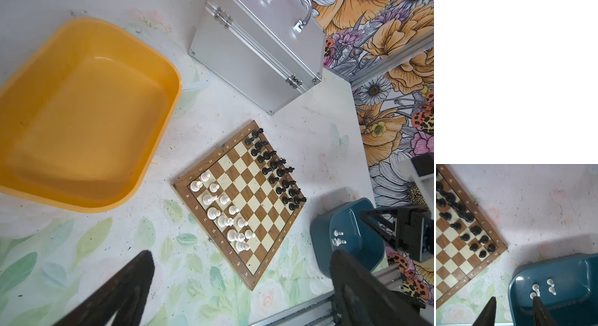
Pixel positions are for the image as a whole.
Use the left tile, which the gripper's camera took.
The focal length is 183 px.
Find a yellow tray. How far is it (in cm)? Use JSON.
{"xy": [82, 112], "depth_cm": 28.0}
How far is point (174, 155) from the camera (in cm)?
34.2
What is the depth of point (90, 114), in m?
0.285
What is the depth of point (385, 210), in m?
0.306
